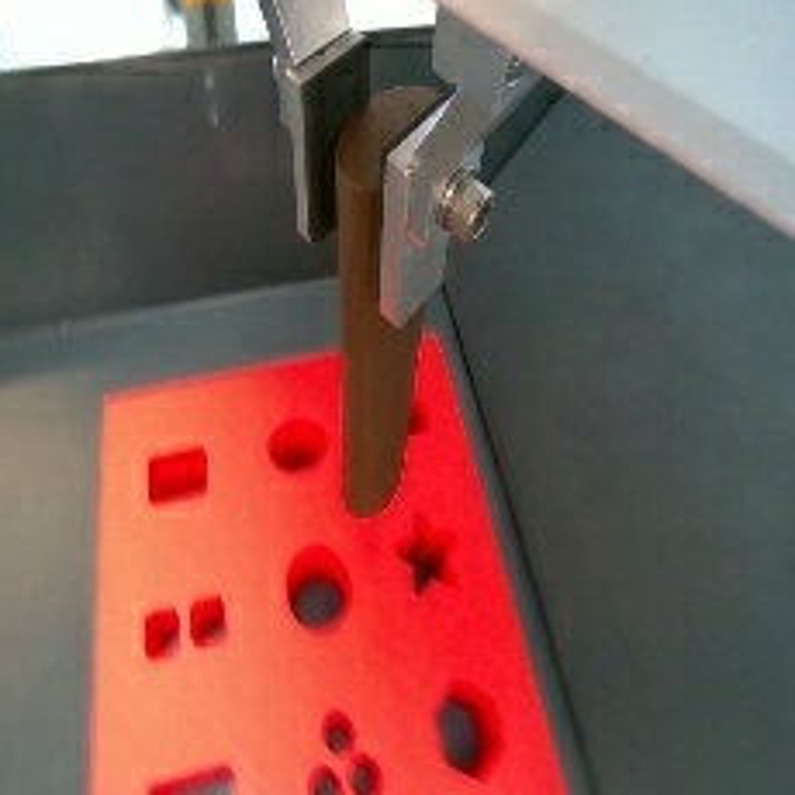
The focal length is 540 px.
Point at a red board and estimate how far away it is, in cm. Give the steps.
Position in the image: (257, 637)
Edge pixels: (98, 566), (502, 566)
Size in the image = 502 − 98 = 404 px
True size ≈ 23.1 cm
Depth = focal length × true size ÷ size in the image = 540 × 23.1 ÷ 404 = 30.9 cm
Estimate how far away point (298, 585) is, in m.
0.329
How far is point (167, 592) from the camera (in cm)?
29.8
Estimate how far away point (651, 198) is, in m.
0.347
